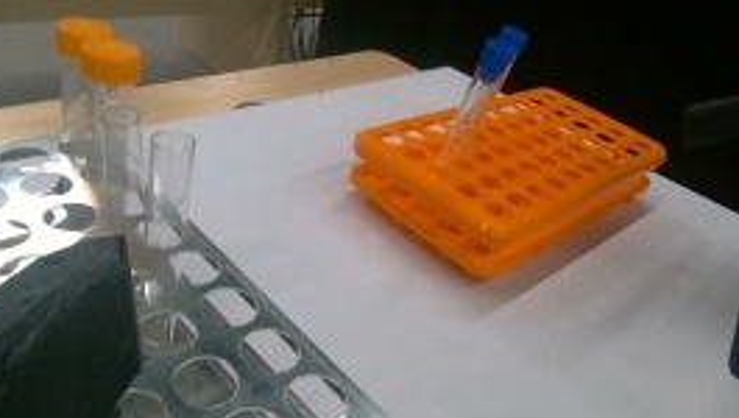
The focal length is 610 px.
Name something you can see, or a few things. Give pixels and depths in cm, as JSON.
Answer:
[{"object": "rack", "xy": [196, 372], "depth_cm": 17.8}]

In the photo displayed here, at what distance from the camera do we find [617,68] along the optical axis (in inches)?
45.44

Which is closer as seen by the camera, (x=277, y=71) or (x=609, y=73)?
(x=277, y=71)

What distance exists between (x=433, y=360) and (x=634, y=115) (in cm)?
99.5

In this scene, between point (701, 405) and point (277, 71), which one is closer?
point (701, 405)

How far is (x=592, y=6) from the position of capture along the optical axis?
1.171 metres

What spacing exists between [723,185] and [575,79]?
0.345 meters

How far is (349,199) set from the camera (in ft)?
1.363

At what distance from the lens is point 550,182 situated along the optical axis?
0.398 metres

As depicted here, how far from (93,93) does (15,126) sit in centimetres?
26.7

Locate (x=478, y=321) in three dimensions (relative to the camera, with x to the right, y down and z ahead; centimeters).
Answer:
(6.1, 6.4, 33.7)

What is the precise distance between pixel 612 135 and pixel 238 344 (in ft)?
1.282

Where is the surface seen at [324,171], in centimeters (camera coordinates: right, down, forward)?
(-3.2, -2.7, 43.9)

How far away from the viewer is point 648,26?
109.9cm

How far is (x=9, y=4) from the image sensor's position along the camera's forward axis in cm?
140.0

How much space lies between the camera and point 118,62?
22.2 cm

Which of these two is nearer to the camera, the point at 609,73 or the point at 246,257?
the point at 246,257

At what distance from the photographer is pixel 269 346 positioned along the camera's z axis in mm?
193
